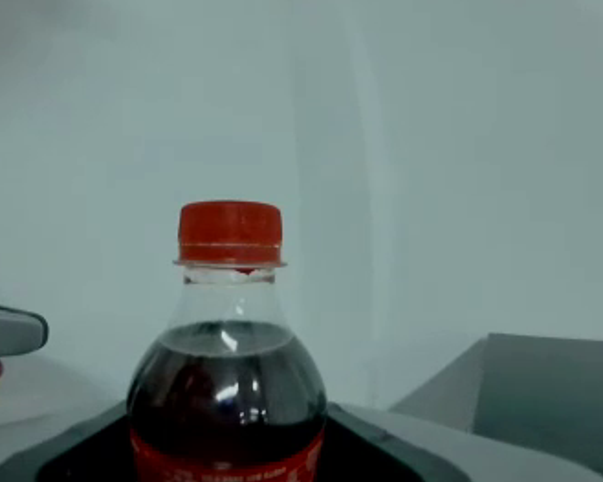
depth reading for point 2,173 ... 0.187 m
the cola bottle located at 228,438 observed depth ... 0.051 m
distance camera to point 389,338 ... 0.493 m
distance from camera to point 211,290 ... 0.065 m
